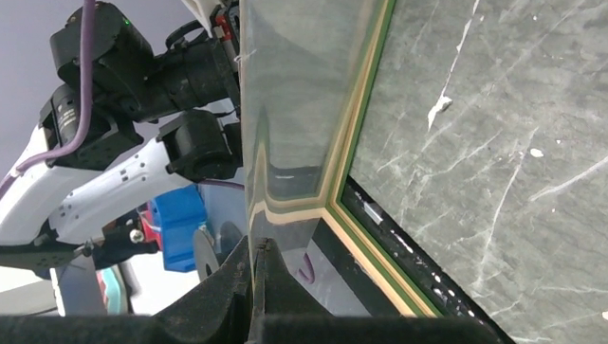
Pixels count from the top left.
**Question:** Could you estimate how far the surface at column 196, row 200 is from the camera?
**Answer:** Somewhere near 1019 millimeters.

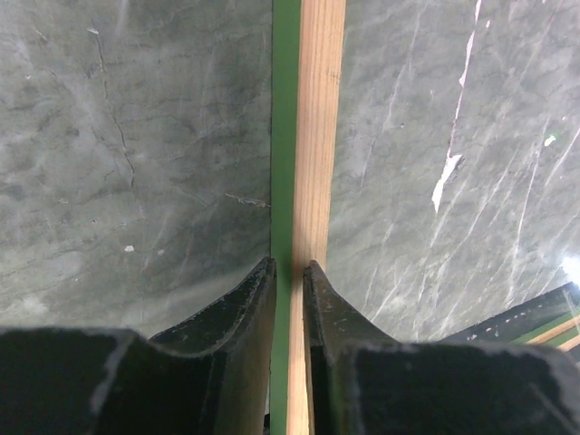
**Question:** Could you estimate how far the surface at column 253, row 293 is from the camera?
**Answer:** Somewhere near 105 millimeters.

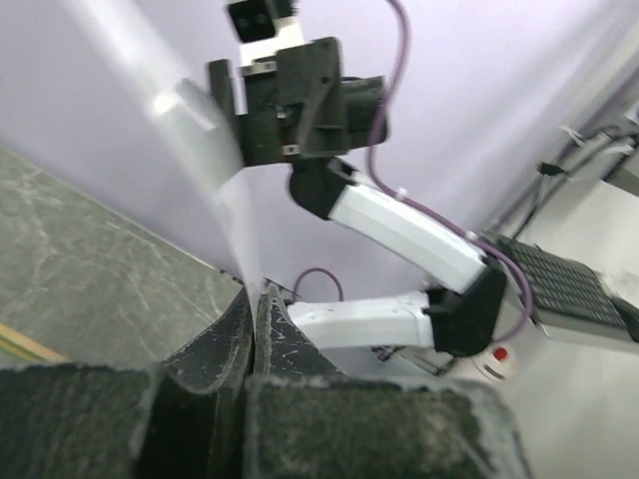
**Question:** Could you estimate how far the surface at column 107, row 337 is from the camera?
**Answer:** Somewhere near 599 millimeters.

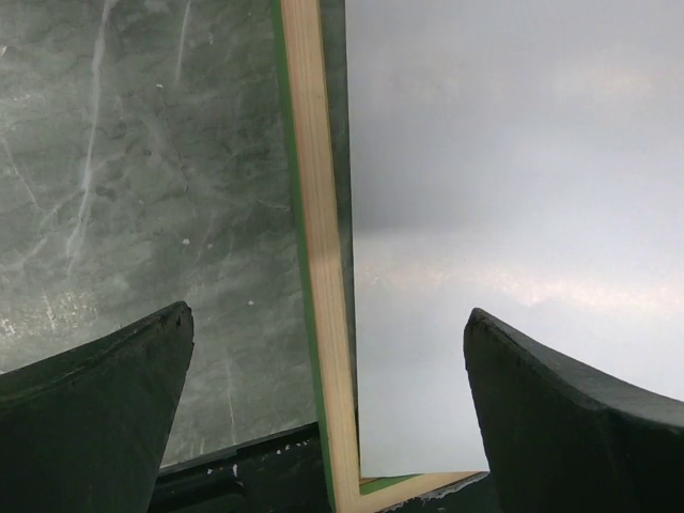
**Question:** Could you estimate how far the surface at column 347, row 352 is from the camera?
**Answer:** Somewhere near 239 millimeters.

